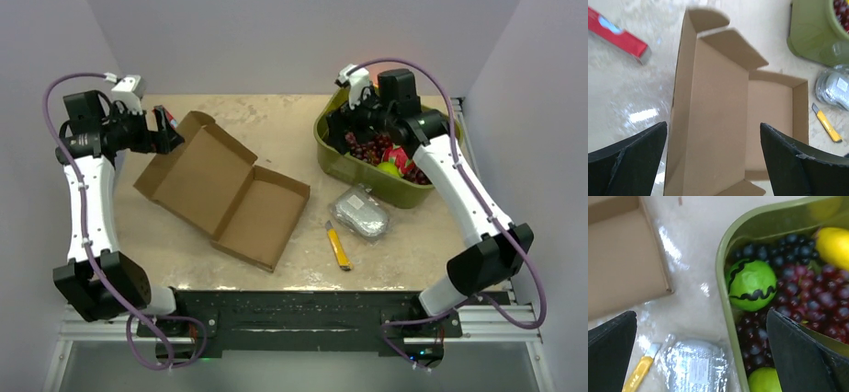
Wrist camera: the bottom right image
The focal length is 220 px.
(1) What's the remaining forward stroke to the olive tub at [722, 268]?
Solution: Moving straight along its axis, the tool tip reaches the level of the olive tub at [722, 268] after 10.0 centimetres.
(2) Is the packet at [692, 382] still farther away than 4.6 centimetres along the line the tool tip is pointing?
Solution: no
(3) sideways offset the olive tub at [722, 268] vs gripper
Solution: For the fingers to line up with the olive tub at [722, 268], the hand should shift 2.4 centimetres to the right.
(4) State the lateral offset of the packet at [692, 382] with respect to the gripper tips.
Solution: Measured left/right from the fingertips, the packet at [692, 382] sits 1.4 centimetres to the left.
